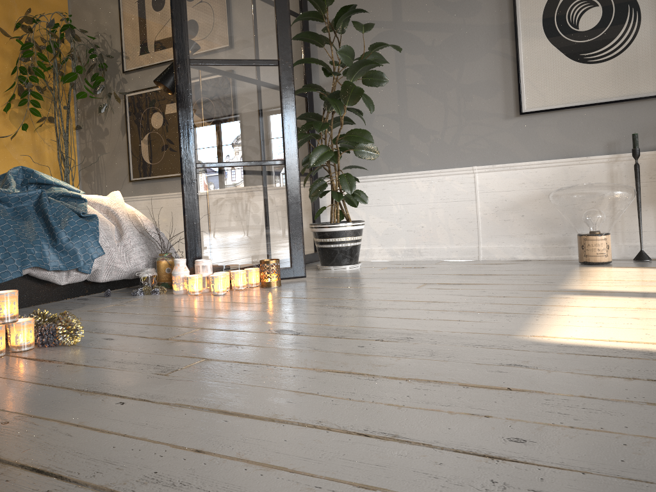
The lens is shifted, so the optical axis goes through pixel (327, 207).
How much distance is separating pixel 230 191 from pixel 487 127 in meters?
1.68

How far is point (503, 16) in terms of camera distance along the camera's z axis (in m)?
3.52

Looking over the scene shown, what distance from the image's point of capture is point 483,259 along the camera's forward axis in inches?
142

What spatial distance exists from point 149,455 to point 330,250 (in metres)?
2.56

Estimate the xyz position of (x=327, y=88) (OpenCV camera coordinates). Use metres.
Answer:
(-0.01, -0.87, 4.15)

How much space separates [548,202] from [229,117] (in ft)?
6.42

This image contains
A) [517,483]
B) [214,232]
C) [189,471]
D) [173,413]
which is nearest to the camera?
[517,483]

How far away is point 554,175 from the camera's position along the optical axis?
341 cm

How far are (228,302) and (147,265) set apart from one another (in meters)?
0.83

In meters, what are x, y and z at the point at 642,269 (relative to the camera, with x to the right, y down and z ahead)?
(1.55, 0.31, 2.79)

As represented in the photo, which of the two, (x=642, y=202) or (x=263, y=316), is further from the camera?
(x=642, y=202)

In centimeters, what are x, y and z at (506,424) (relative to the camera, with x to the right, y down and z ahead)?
(31, 38, 100)

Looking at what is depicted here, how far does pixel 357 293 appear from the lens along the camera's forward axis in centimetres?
255

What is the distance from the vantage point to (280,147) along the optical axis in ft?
10.3

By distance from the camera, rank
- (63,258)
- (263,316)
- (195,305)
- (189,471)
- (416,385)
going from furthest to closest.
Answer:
(63,258) > (195,305) > (263,316) > (416,385) > (189,471)

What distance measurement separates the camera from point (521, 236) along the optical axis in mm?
3512

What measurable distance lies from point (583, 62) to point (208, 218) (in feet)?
7.61

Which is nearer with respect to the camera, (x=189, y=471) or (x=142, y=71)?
(x=189, y=471)

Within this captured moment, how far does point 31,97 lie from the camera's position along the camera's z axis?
184 inches

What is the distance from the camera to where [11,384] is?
144 cm

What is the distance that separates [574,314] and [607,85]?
190 centimetres

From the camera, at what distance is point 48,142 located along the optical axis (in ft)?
17.2

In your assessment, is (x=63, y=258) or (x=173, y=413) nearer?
(x=173, y=413)
